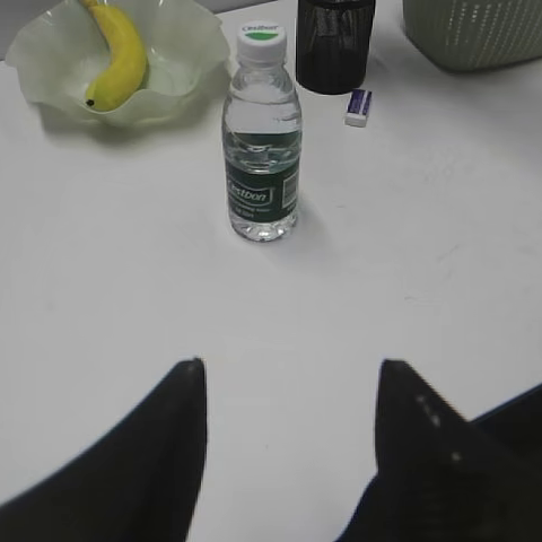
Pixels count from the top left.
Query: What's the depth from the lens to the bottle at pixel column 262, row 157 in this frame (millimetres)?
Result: 381 mm
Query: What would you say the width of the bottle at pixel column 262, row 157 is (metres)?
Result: 0.054 m
